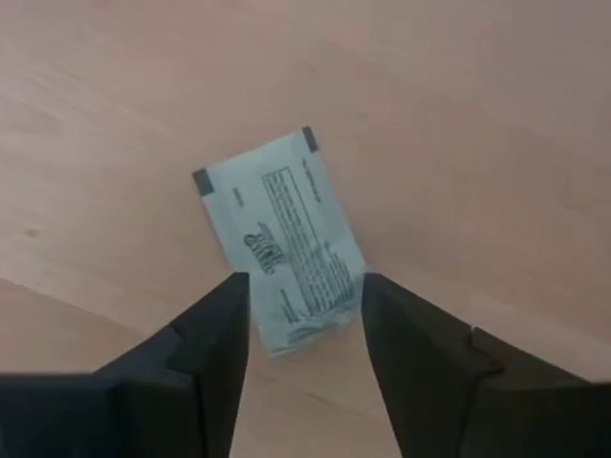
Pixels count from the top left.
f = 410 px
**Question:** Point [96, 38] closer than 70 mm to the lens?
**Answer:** No.

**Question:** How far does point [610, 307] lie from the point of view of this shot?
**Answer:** Around 12.6 cm.

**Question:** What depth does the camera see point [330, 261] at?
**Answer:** I'd say 11.5 cm.

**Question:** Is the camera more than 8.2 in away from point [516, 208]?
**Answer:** No.

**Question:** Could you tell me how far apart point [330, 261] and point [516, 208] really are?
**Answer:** About 5.4 cm apart.

